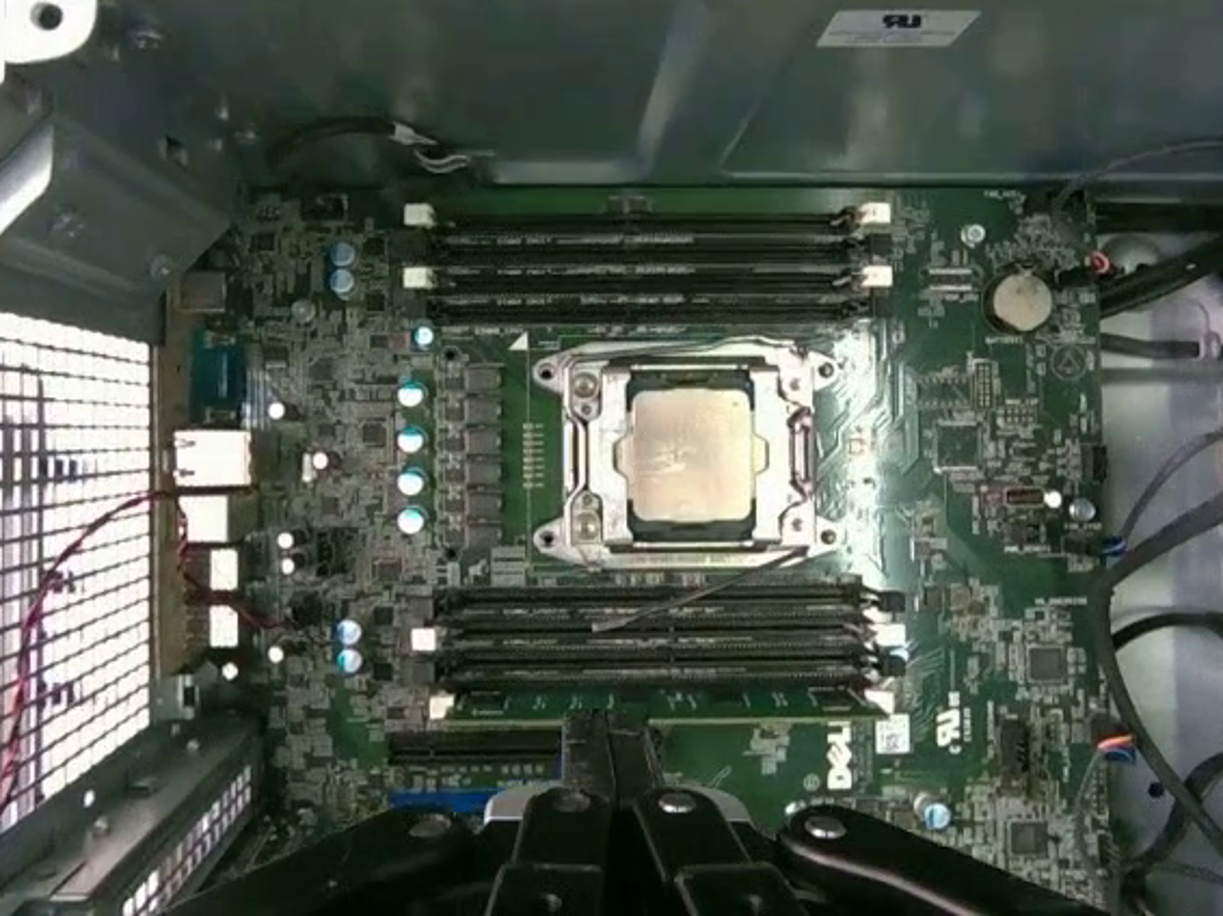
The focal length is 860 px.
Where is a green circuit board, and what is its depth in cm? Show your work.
Position in the image: (953, 452)
Opposite edges: (265, 528), (1099, 544)
Size in pixels = sqrt((1099 - 265)^2 + (544 - 528)^2) = 834 px
Real size ≈ 28.1 cm
Depth = focal length * real size / size in pixels = 860 * 28.1 / 834 = 29.0 cm
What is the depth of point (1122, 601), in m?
0.299
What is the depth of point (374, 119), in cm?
23.6
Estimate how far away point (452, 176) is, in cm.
28.2
